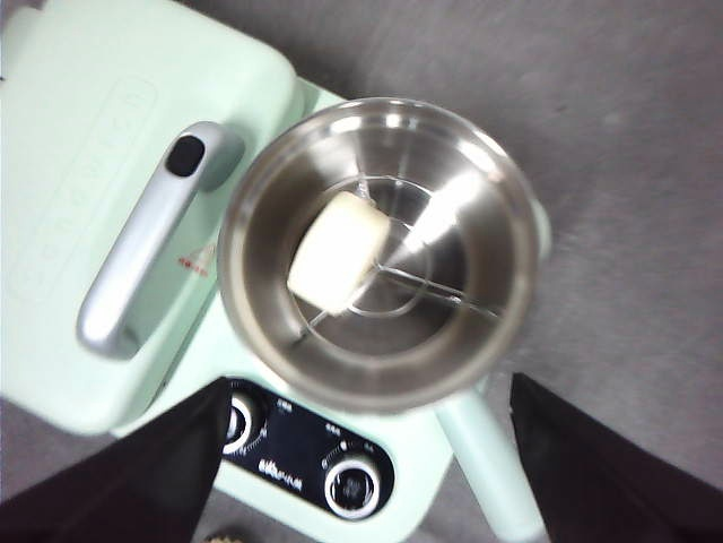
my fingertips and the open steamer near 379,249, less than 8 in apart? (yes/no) yes
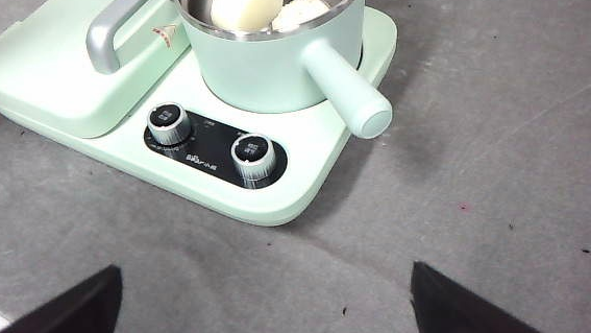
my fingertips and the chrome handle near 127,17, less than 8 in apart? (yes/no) no
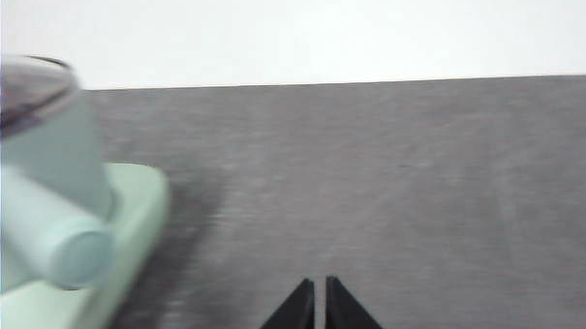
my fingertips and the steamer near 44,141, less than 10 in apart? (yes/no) yes
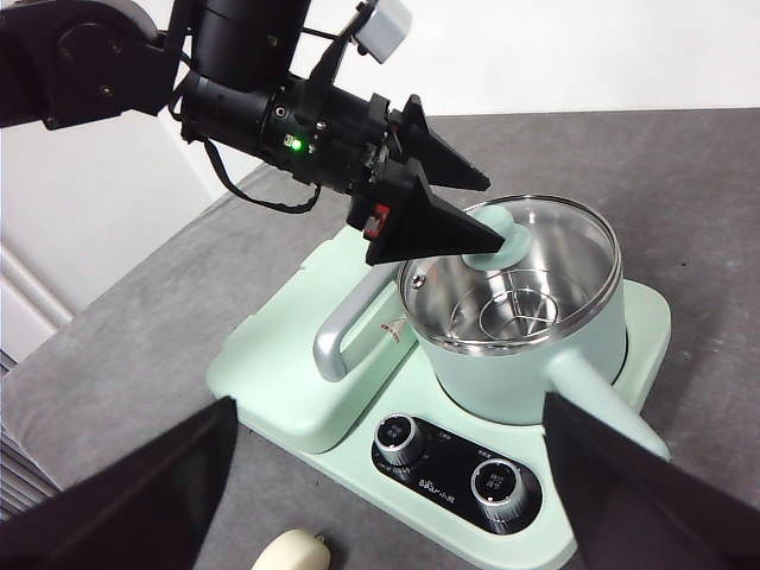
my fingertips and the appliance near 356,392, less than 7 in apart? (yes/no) no
